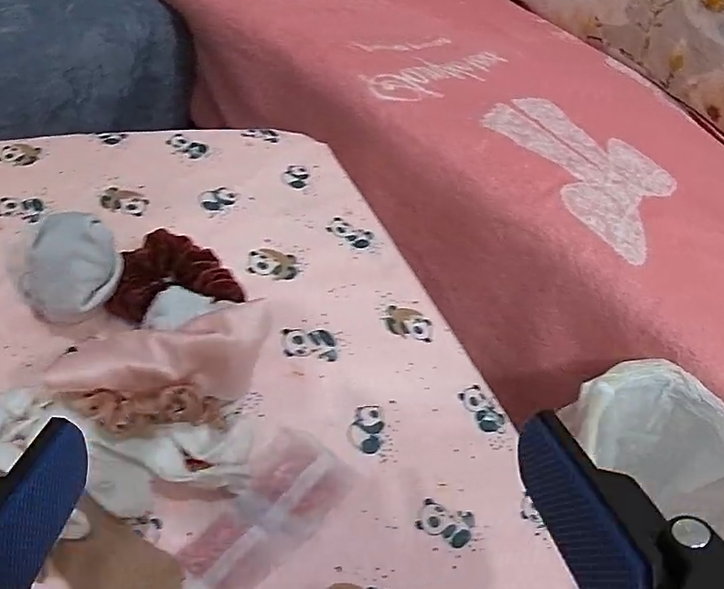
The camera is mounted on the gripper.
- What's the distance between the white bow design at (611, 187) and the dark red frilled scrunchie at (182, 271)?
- 0.451 meters
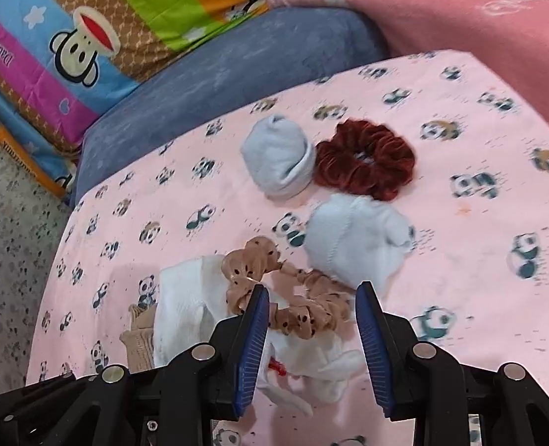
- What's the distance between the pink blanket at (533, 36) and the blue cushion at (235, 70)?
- 0.493 meters
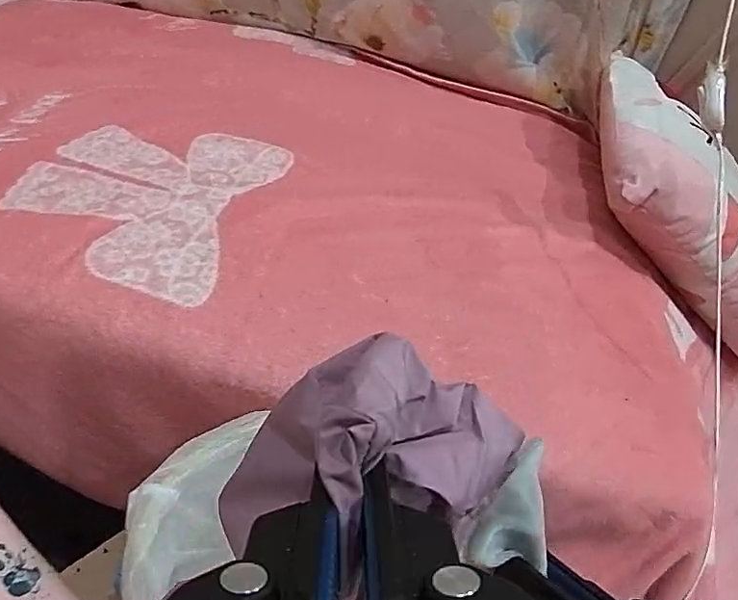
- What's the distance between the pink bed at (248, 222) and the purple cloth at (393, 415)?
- 0.406 meters
